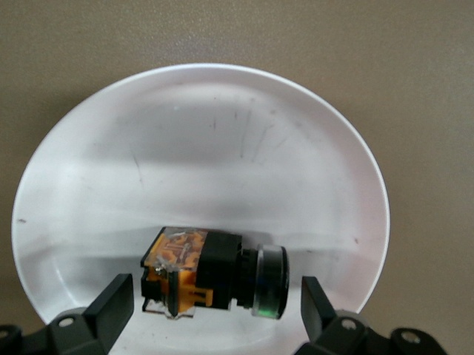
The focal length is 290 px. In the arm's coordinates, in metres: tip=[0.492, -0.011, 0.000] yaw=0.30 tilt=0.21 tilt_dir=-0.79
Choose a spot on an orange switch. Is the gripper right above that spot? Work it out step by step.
Orange switch: at (208, 277)
Spot straight below the gripper: (219, 277)
Error right in the picture ≈ -0.005 m
Error up in the picture ≈ 0.027 m
Picture right, in the arm's axes = (cos(yaw), sin(yaw)) = (cos(0.30), sin(0.30)) = (0.955, 0.296)
Picture up, in the arm's axes = (-sin(yaw), cos(yaw)) = (-0.296, 0.955)
Move = error right · picture right + error up · picture up = -0.005 · (0.955, 0.296) + 0.027 · (-0.296, 0.955) = (-0.013, 0.024) m
Goal = tip + move = (0.492, -0.011) + (-0.013, 0.024) = (0.479, 0.013) m
Distance to move = √((-0.013)² + 0.024²) = 0.027 m
Lined up (within 0.02 m)? 0.027 ≥ 0.02, so no
